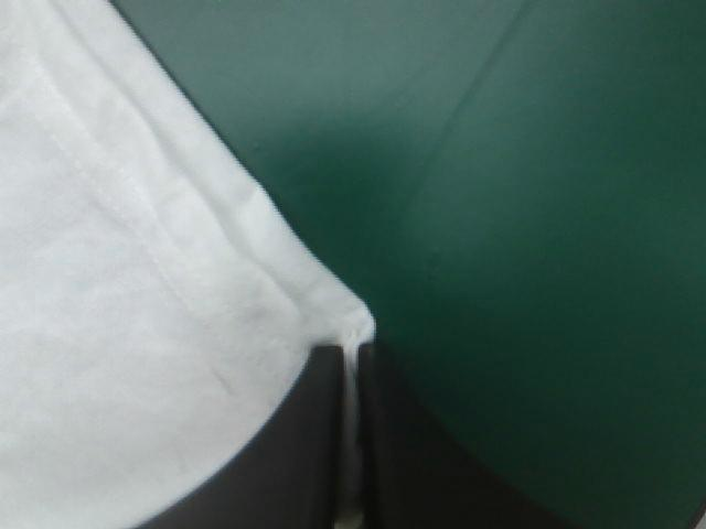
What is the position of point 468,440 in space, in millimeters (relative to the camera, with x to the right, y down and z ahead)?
(24, 41, 111)

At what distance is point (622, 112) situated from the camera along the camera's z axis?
0.10 meters

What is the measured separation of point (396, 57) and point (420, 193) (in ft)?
0.08

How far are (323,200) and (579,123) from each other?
47 millimetres

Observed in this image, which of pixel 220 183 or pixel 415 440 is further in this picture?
pixel 220 183

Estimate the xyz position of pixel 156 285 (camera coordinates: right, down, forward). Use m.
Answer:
(-0.039, 0.010, 0.111)

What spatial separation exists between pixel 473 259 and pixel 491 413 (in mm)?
33

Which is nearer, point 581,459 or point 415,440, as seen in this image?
point 415,440

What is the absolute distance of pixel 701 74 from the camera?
9.4 cm

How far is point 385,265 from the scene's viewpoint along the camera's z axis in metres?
0.10

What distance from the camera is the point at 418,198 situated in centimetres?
10.0

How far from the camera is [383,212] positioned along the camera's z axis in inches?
3.98

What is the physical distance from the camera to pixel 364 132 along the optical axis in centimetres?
9.8

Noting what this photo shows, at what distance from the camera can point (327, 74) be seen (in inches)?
3.79

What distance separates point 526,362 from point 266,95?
2.80 inches

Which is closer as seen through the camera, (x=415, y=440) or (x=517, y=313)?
(x=415, y=440)

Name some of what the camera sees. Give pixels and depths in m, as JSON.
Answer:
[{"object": "T-shirt", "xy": [122, 309], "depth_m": 0.112}]

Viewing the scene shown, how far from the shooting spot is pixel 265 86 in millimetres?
97
